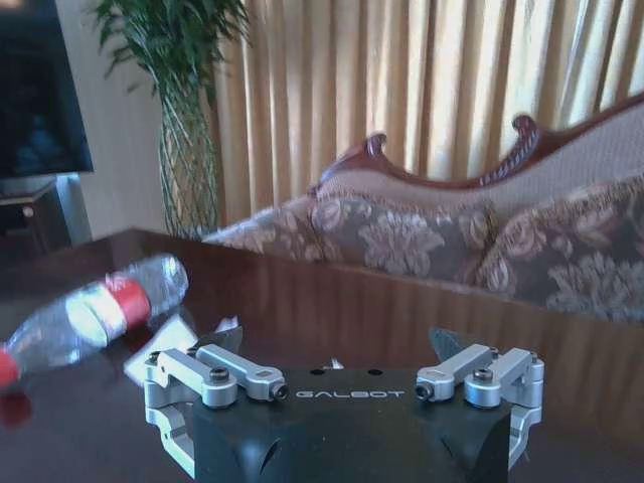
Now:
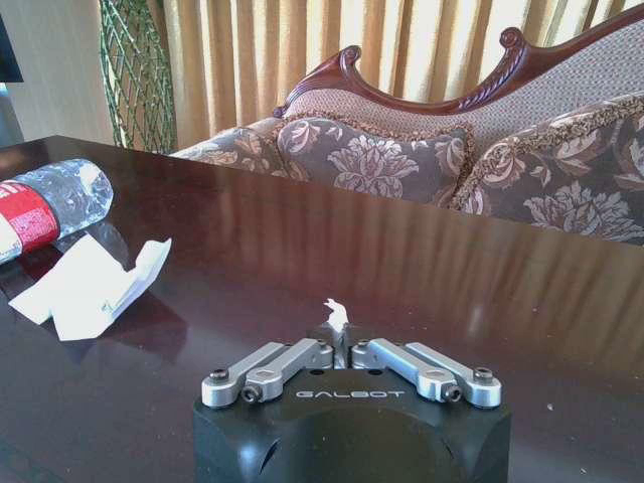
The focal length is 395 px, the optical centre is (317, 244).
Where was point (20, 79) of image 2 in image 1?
[91, 170]
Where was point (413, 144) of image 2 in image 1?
[438, 220]
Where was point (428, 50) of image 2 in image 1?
[449, 132]
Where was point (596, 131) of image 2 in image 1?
[611, 205]
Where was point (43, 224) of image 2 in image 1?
[141, 309]
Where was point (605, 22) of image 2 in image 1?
[612, 108]
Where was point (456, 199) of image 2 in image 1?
[482, 270]
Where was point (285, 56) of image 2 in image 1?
[318, 141]
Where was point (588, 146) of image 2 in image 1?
[605, 220]
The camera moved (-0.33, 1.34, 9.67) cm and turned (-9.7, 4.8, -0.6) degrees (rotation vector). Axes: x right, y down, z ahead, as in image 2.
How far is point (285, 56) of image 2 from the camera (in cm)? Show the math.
In image 1: (318, 141)
Lens distortion: small
Without the rotation = (318, 141) rotated by (9.7, -4.8, 0.6) degrees = (285, 65)
Shift in y = 65 - 56 = 9 px, too small to triangulate
Depth by eye ~ 218.6 cm
